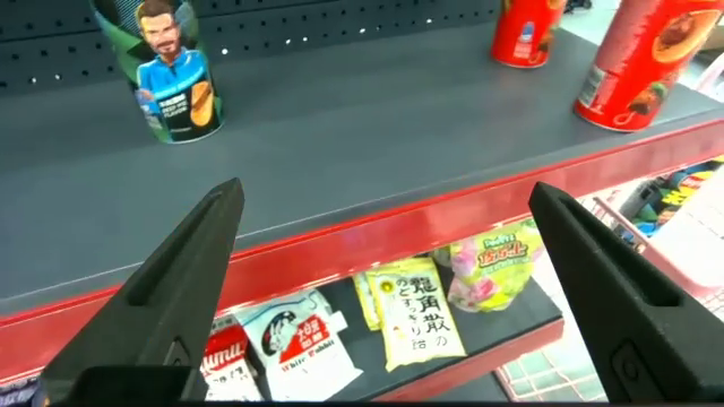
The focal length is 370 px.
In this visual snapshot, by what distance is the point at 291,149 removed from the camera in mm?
313

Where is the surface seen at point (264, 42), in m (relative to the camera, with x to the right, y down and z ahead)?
(-0.118, -0.203, 0.449)

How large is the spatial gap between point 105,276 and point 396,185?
0.640 ft

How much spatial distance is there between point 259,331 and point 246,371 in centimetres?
6.0

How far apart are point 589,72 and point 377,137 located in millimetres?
202

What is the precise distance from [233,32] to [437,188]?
1.051 feet

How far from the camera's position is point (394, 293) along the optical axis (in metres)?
0.657

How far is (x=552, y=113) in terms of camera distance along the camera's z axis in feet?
1.143

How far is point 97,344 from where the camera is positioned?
0.225ft

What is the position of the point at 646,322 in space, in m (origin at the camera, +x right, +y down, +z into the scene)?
(0.059, 0.023, 0.077)

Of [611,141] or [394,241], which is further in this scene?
[611,141]

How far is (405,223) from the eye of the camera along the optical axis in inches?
10.53

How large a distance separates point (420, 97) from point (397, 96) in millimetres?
23

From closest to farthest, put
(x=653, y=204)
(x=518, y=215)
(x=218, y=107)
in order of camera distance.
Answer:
(x=518, y=215) → (x=218, y=107) → (x=653, y=204)

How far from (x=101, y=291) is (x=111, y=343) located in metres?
0.182

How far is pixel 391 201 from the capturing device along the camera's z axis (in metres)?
0.265

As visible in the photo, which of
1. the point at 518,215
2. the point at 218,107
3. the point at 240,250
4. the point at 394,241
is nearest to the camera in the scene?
the point at 240,250

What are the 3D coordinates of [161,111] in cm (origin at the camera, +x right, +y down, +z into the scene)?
(-16.5, -8.1, 30.4)

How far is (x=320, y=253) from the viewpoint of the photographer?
0.253 metres

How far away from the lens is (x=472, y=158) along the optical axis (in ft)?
0.978

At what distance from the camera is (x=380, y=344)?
620 mm

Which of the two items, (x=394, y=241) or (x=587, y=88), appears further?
(x=587, y=88)

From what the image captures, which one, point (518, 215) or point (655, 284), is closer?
point (655, 284)
